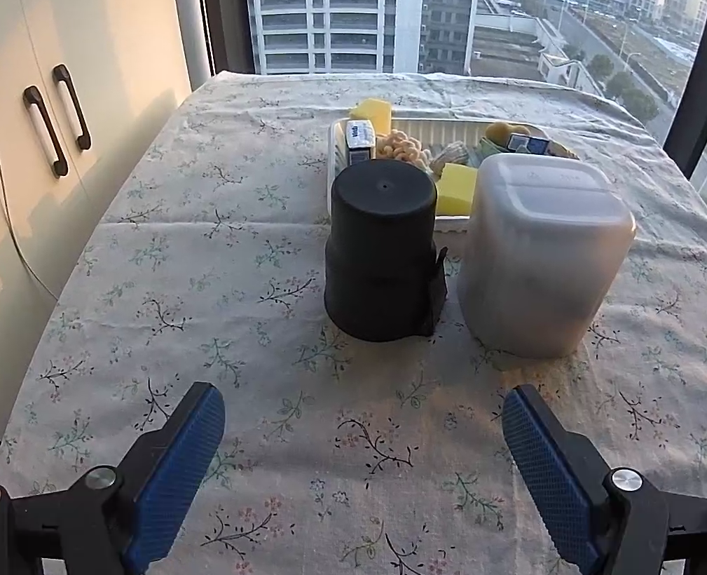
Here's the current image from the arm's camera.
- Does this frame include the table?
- yes
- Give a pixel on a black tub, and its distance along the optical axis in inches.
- <382, 249>, 11 inches
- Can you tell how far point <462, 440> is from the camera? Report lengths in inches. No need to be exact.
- 11 inches
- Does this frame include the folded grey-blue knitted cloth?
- no
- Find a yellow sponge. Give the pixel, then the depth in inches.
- <457, 188>, 16 inches
